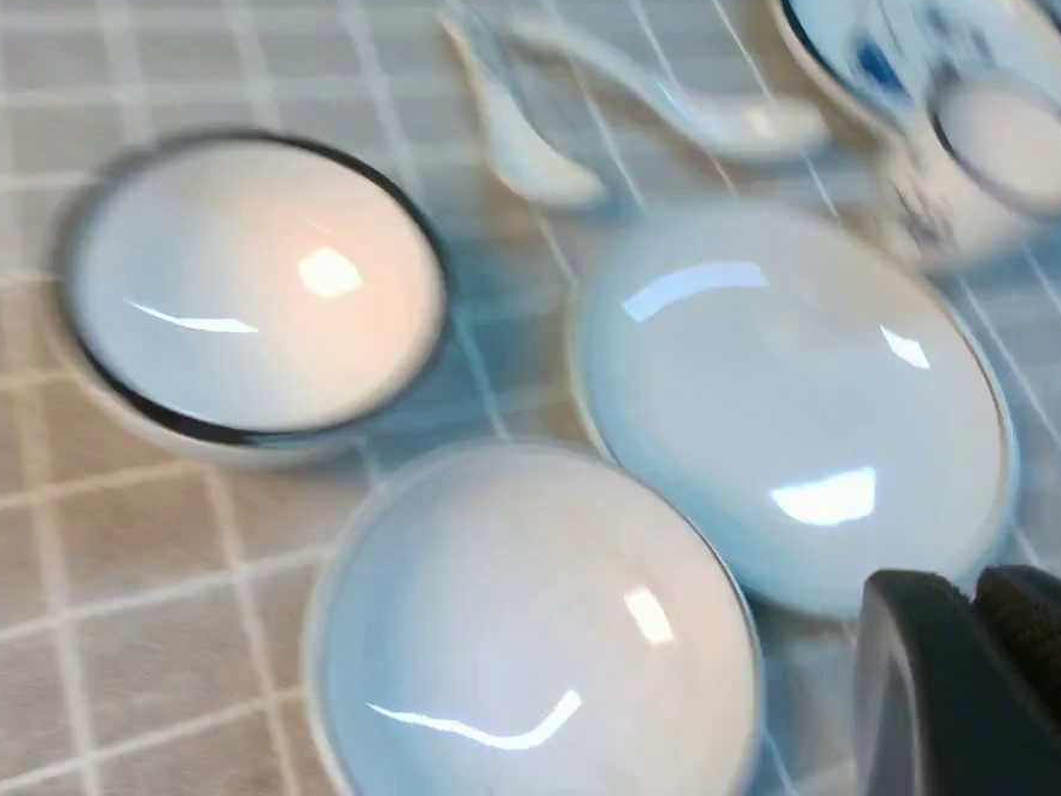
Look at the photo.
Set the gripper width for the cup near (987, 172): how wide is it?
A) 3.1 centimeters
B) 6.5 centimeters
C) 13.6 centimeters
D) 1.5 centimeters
B)
